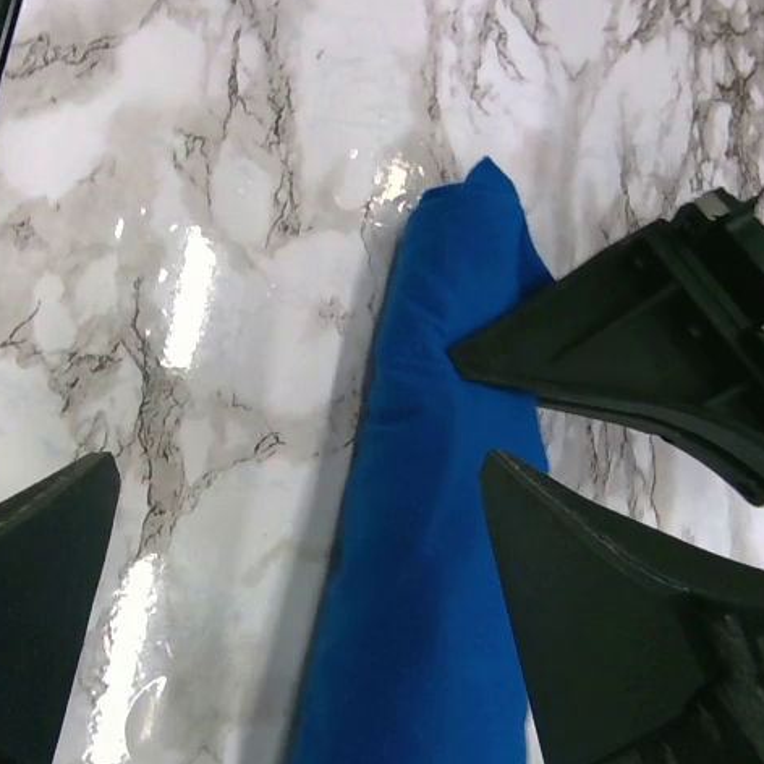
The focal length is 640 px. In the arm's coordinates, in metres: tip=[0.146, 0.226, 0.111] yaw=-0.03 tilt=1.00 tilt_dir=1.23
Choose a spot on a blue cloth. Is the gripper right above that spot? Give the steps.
Blue cloth: pixel (413, 683)
Spot straight below the gripper: (191, 451)
Offset right in the image: about 0.054 m
Offset up in the image: about -0.072 m
Image right, in the arm's axes = (cos(yaw), sin(yaw)) = (cos(-0.03), sin(-0.03)) = (1.000, -0.030)
Image up, in the arm's axes = (-sin(yaw), cos(yaw)) = (0.030, 1.000)
Move = offset right * image right + offset up * image up = 0.054 * (1.000, -0.030) + (-0.072) * (0.030, 1.000) = (0.052, -0.074) m
New position = tip + move = (0.146, 0.226) + (0.052, -0.074) = (0.198, 0.152) m
Distance to move = sqrt(0.052^2 + (-0.074)^2) = 0.090 m
Lined up (within 0.02 m)? 0.090 >= 0.02, so no
